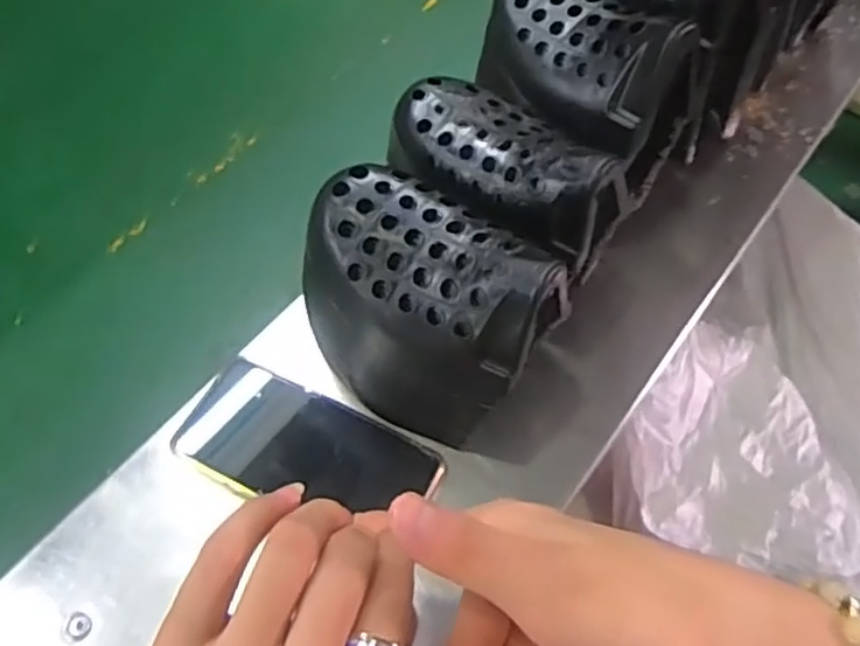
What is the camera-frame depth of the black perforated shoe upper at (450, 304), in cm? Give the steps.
Edges: (316, 196), (555, 324)
Real size across the line of sight ≈ 15.2 cm
Size in the image = √((555 - 316)² + (324 - 196)²) = 271 px
Focal length ≈ 750 px
Depth = focal length × real size / size in the image = 750 × 15.2 / 271 = 42.1 cm
